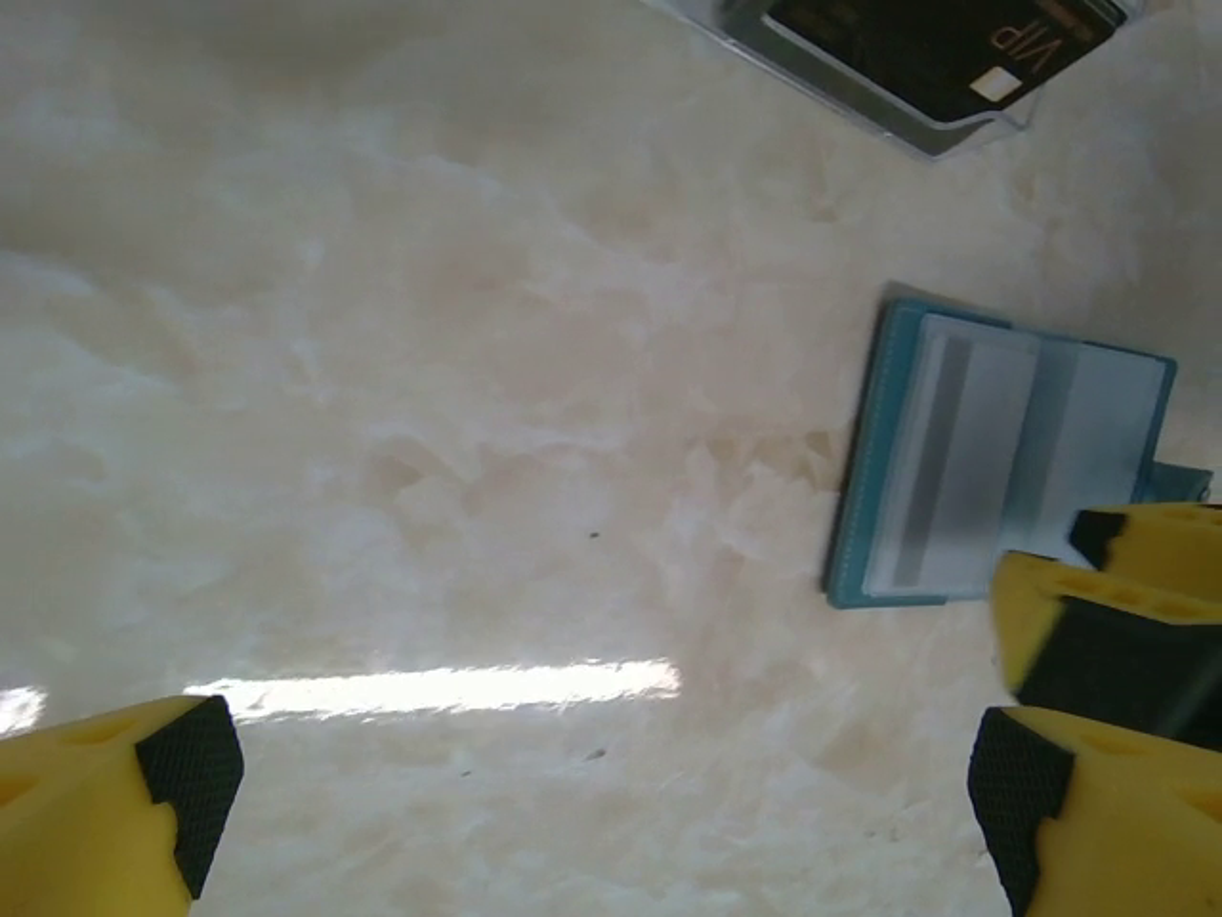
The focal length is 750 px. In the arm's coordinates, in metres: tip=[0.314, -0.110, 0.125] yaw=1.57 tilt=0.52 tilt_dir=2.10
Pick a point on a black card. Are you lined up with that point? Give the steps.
Black card: pixel (961, 58)
Spot straight below the gripper: (410, 518)
Gap right in the picture ≈ 0.142 m
Gap up in the picture ≈ 0.119 m
Picture right, in the arm's axes = (cos(yaw), sin(yaw)) = (cos(1.57), sin(1.57)) = (0.001, 1.000)
Picture up, in the arm's axes = (-sin(yaw), cos(yaw)) = (-1.000, 0.001)
Move = gap right × picture right + gap up × picture up = 0.142 × (0.001, 1.000) + 0.119 × (-1.000, 0.001) = (-0.119, 0.142) m
Goal = tip + move = (0.314, -0.110) + (-0.119, 0.142) = (0.195, 0.032) m
Distance to move = √((-0.119)² + 0.142²) = 0.185 m
Lined up (within 0.02 m)? 0.185 ≥ 0.02, so no
